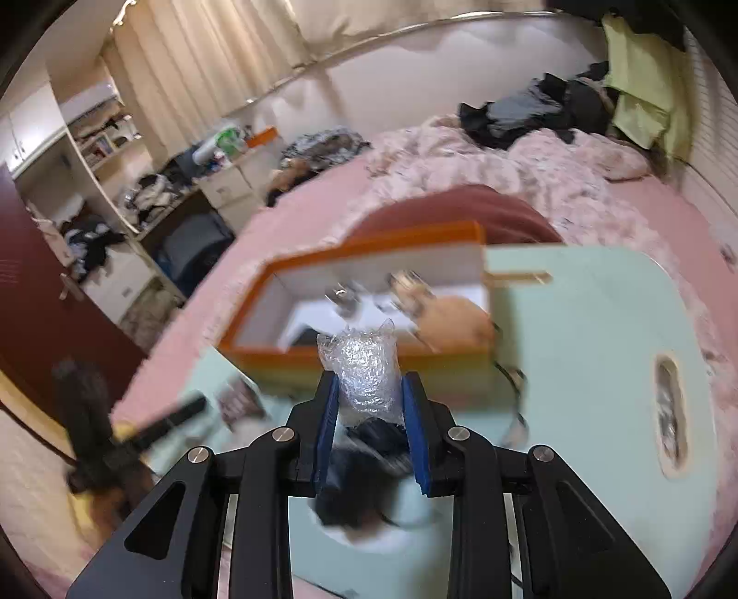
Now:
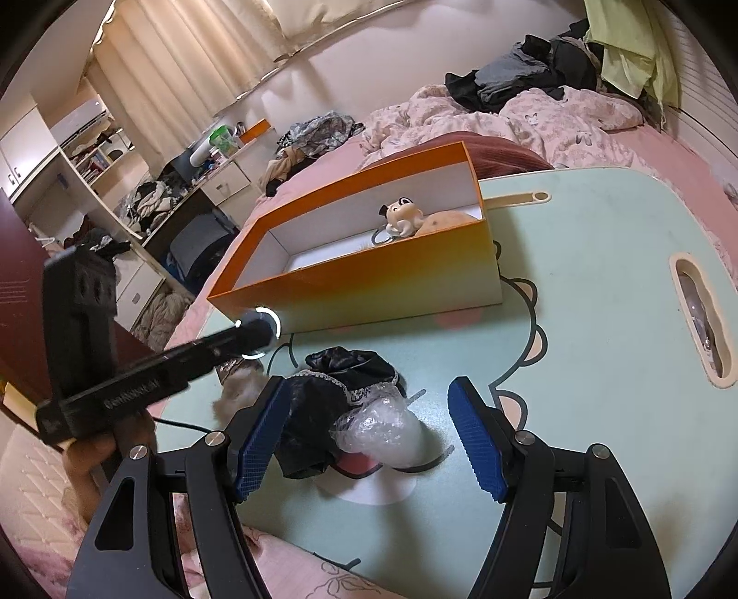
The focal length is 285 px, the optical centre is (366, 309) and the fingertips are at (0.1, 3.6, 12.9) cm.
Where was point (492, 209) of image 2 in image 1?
[495, 288]
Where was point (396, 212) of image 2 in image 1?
[404, 290]
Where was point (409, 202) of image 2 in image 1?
[417, 279]
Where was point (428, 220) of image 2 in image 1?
[434, 305]
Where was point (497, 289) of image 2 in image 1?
[491, 382]
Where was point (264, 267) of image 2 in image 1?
[268, 315]
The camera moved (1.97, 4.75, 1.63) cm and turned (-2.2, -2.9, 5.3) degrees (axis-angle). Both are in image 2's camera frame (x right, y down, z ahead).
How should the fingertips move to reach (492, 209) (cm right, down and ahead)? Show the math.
Same point in image 1: (495, 288)
Lens distortion: too large to triangulate
Depth ≈ 23.1 cm
Right of the camera ≈ 11.5 cm
Down from the camera ≈ -9.2 cm
From the fingertips = (right, down, depth) − fingertips = (11.5, -9.2, 23.1) − (0.1, 3.6, 12.9) = (11.4, -12.8, 10.2) cm
If I closed now, would that point be between the fingertips? no
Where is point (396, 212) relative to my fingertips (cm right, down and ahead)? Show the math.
Same point in image 1: (404, 290)
Lens distortion: too large to triangulate
Depth ≈ 22.5 cm
Right of the camera ≈ 2.5 cm
Down from the camera ≈ -8.0 cm
From the fingertips = (right, down, depth) − fingertips = (2.5, -8.0, 22.5) − (0.1, 3.6, 12.9) = (2.4, -11.6, 9.6) cm
If I closed now, would that point be between the fingertips? no
